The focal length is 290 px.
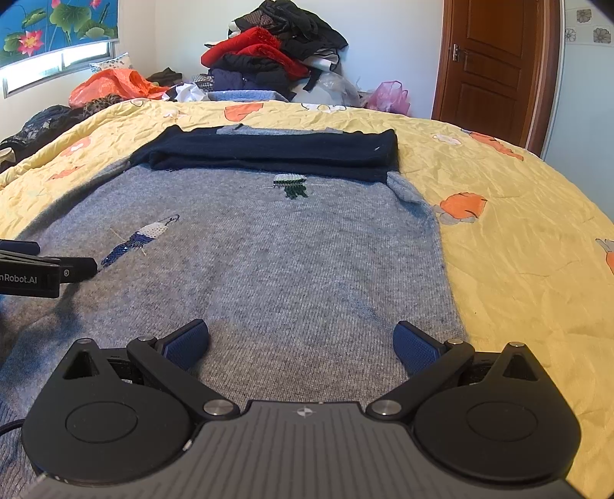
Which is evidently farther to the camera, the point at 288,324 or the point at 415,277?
the point at 415,277

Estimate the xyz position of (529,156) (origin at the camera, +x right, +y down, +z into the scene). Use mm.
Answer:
(529, -234, 482)

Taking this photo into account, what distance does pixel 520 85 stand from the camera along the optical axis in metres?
1.504

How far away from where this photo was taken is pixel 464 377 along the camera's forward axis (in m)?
0.077

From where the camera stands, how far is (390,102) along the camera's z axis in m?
1.749

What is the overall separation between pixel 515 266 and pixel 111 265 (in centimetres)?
32.0

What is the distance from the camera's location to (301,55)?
4.912 ft

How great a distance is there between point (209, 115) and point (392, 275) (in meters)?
0.543

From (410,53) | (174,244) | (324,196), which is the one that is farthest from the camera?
(410,53)

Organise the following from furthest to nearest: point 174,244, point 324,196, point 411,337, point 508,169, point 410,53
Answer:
point 410,53, point 508,169, point 324,196, point 174,244, point 411,337

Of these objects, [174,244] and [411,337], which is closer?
[411,337]

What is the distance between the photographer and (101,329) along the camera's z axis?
0.135 metres

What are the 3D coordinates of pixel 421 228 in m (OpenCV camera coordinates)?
(0.097, -0.024, 0.220)

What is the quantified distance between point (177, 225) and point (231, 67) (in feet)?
5.535

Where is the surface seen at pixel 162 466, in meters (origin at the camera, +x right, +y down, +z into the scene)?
(-0.025, 0.037, 0.036)

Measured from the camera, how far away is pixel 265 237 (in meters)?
0.212

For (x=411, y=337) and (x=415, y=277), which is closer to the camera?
(x=411, y=337)

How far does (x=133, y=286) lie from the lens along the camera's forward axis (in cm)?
16.5

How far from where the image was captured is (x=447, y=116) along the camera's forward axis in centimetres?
188.6

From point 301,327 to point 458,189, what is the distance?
264mm

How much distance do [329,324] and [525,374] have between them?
0.341 ft

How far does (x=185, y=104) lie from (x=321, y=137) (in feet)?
1.812

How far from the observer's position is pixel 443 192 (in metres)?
0.287
